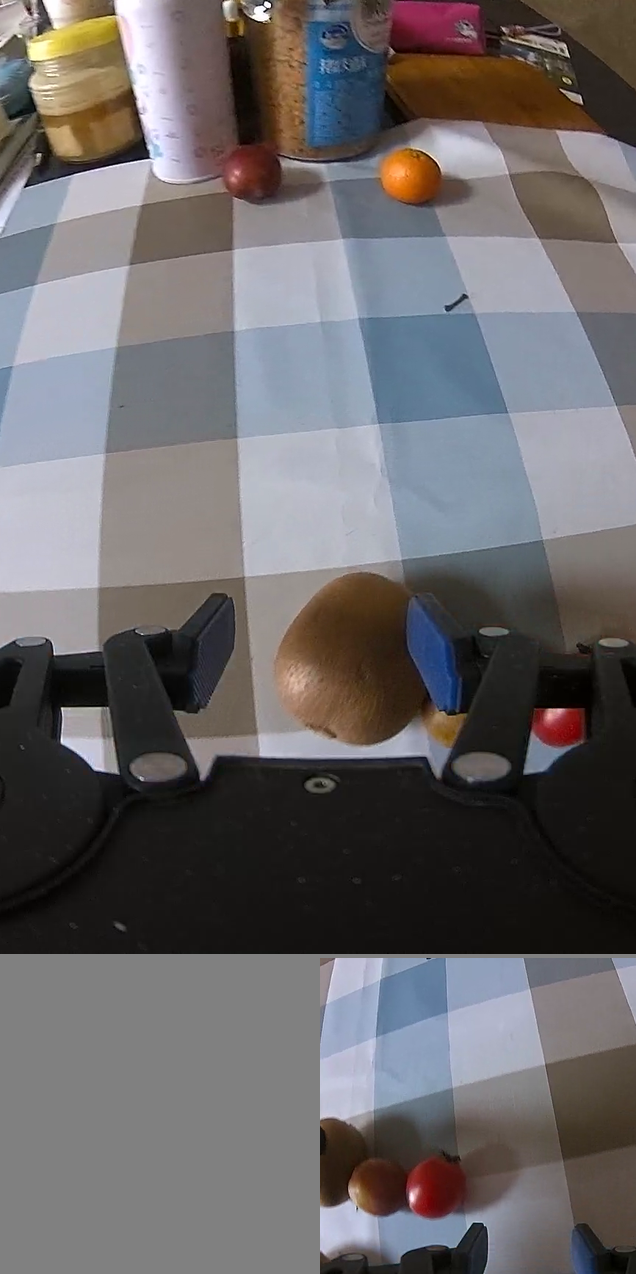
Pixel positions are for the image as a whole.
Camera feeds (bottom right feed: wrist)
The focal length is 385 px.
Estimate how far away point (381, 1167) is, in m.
0.222
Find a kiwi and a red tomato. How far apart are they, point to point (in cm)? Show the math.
Kiwi: at (334, 1172), depth ~ 22.1 cm
Red tomato: at (436, 1187), depth ~ 20.8 cm
Difference in the image plane ~ 7.2 cm
Depth difference = 22.1 - 20.8 = 1.3 cm
Total distance = sqrt(difference in the image plane**2 + depth difference**2) = sqrt(7.2**2 + 1.3**2) = 7.3 cm
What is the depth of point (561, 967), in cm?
26.7
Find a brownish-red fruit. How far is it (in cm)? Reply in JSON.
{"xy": [376, 1187], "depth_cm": 21.6}
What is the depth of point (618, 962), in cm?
25.8
